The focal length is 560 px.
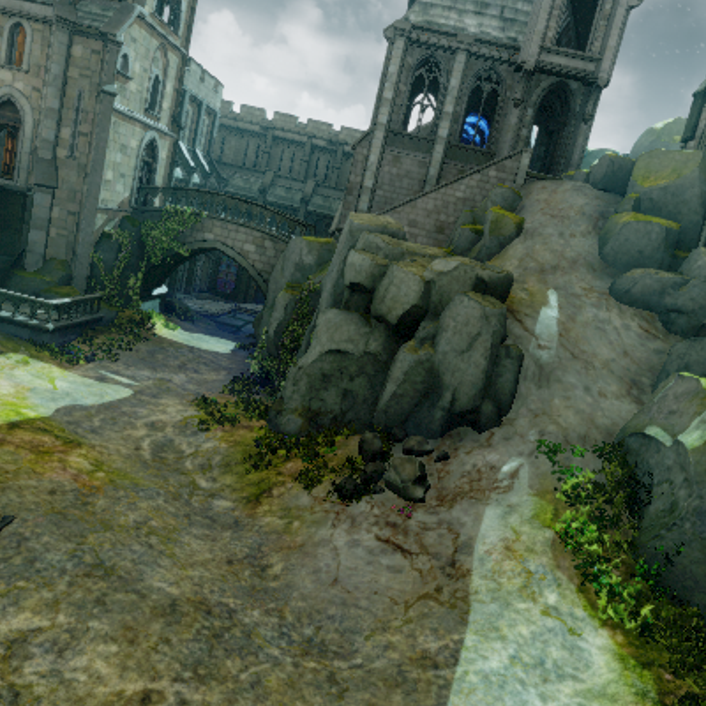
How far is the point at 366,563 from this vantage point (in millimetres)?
12985

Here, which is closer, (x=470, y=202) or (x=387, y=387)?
(x=387, y=387)

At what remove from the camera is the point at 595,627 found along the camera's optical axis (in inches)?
446

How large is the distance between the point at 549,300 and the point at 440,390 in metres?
6.43

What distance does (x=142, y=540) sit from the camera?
486 inches

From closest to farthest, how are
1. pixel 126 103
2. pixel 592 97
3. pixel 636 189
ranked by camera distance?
1. pixel 636 189
2. pixel 126 103
3. pixel 592 97

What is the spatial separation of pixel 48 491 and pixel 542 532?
11240mm

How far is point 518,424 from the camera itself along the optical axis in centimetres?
1608

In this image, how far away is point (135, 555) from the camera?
38.2ft

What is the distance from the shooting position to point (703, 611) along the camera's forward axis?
1151 cm

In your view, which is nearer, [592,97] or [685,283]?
[685,283]

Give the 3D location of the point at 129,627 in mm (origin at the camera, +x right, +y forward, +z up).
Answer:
(-3677, 9707, -4501)

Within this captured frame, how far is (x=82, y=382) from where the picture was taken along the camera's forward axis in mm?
20836

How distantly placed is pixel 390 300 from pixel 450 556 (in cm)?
845

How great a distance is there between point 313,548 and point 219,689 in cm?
459

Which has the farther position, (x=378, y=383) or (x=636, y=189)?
(x=636, y=189)

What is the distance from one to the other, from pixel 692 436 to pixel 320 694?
959 centimetres

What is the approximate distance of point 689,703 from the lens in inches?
394

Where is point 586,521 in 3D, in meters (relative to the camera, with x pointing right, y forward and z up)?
(5.22, 12.73, -3.71)

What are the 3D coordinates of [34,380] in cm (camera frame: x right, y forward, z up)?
(-1096, 1977, -88)

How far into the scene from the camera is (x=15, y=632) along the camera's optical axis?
9.06 metres

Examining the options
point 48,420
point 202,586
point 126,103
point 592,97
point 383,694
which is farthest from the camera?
point 592,97

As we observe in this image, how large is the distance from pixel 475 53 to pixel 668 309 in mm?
17532
